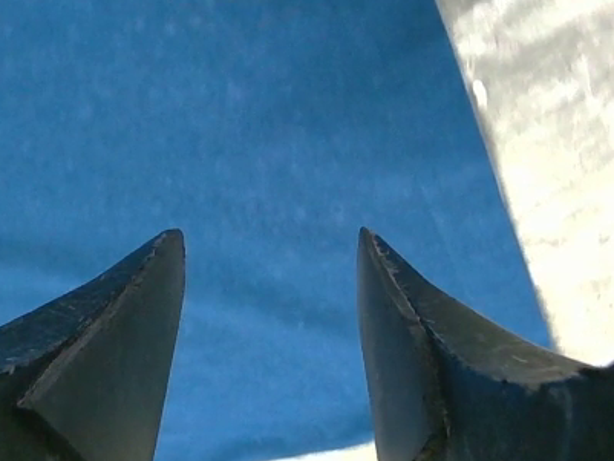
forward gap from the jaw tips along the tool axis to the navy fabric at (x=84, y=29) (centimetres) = 6.3
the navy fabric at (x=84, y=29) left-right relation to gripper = left
